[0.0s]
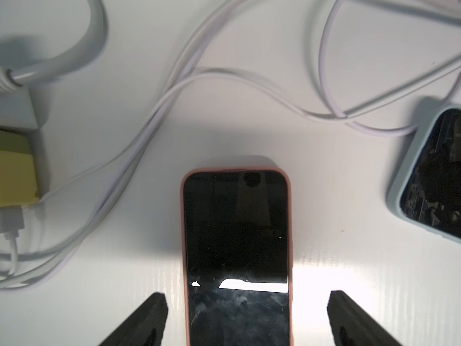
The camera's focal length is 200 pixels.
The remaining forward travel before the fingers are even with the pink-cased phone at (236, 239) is 1.4 in.
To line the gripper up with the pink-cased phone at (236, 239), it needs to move 0.3 in to the left.
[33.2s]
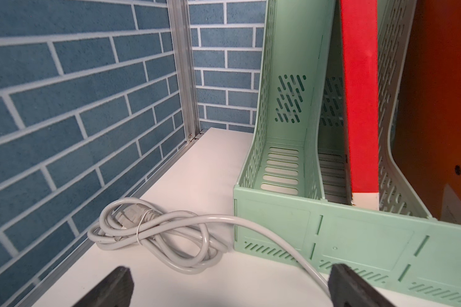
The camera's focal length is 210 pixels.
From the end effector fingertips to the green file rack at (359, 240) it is 5.8 in.
